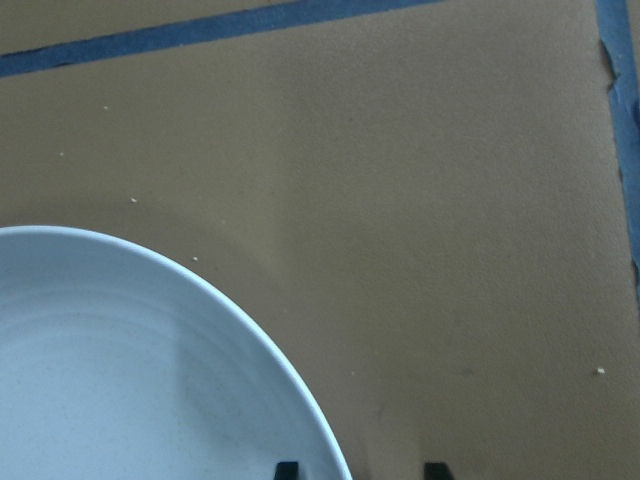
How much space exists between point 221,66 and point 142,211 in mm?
65

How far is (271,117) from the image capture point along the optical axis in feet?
0.583

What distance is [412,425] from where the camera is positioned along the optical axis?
162 millimetres

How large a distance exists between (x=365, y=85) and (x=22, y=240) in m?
0.134

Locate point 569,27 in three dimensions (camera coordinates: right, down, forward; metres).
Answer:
(0.088, -0.075, 0.163)

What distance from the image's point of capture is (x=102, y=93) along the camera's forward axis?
18.9cm

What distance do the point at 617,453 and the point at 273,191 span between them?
0.148 m

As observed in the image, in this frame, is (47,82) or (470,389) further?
(47,82)

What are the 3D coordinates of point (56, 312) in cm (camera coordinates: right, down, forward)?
(-10.0, 2.8, 17.5)

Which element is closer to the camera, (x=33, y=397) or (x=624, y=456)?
(x=624, y=456)

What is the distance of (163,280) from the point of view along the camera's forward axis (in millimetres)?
158

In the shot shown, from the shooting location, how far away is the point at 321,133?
174 mm

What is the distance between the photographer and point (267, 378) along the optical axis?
0.504 feet

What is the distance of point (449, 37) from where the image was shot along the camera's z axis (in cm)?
16.9

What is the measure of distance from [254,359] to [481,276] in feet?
0.273

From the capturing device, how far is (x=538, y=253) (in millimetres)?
160

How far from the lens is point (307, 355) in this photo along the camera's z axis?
16.9cm

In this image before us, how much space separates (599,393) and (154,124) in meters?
0.189

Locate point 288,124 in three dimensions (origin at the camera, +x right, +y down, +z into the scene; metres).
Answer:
(-0.012, -0.043, 0.176)

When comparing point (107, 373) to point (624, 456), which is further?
point (107, 373)

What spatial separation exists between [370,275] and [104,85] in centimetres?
13.3
